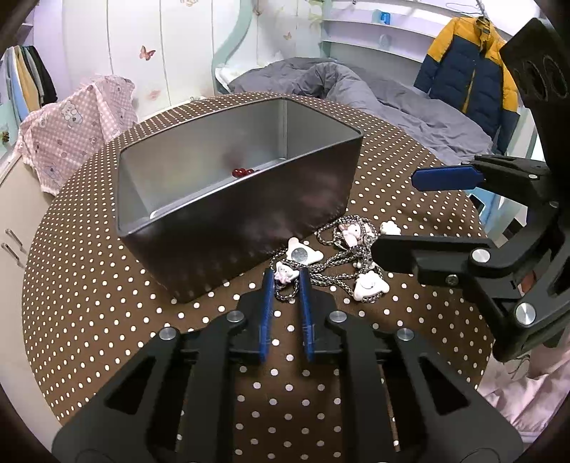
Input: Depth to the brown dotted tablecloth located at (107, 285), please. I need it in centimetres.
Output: 11.8 cm.
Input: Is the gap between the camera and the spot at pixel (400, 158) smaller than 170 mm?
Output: No.
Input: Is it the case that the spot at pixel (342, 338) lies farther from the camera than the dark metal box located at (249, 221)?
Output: No.
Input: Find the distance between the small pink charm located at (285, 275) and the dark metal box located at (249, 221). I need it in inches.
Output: 1.5 in.
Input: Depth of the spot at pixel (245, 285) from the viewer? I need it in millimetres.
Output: 128 mm.
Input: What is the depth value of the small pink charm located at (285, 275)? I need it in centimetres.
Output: 12.2 cm.
